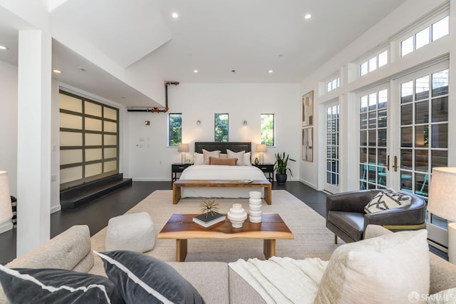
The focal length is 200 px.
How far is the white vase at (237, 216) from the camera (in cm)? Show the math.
Edges: (237, 203), (237, 228)
True span ≈ 24.5 cm
Span in the image = 228 - 203 = 25 px
Distance from the camera = focal length × true span / span in the image = 200 × 24.5 / 25 = 196.0 cm
